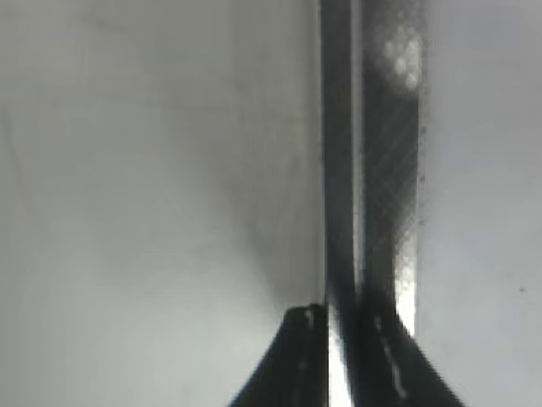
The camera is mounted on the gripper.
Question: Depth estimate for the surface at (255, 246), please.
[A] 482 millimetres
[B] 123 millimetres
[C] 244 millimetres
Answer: B

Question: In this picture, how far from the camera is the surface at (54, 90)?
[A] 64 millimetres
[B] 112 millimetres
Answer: B

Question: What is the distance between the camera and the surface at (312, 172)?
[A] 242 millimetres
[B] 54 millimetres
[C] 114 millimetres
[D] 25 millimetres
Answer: C

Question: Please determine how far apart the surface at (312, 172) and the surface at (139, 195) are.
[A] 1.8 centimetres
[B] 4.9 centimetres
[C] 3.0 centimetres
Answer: C

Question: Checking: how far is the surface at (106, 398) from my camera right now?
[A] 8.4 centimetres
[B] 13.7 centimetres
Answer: B

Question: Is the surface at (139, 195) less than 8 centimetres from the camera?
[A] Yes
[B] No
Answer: B

